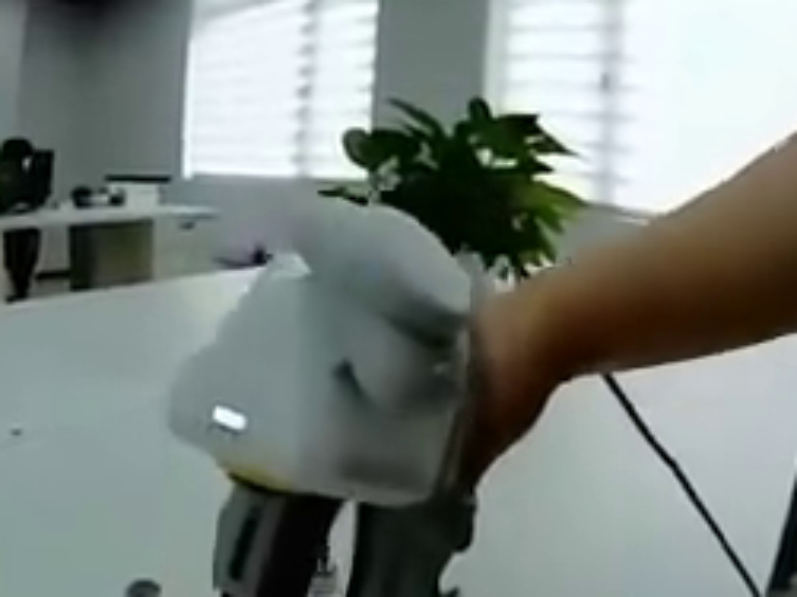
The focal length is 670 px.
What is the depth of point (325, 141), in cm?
348.4
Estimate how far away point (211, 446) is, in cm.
16.2
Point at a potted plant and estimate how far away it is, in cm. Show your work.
Pixel: (468, 176)
Edge pixels: (381, 128), (567, 224)
Size in pixels = sqrt((567 - 381)^2 + (224 - 128)^2) = 209 px
True size ≈ 32.8 cm
Distance from the camera = focal length * true size / size in pixels = 670 * 32.8 / 209 = 105.1 cm
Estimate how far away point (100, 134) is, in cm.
501.0
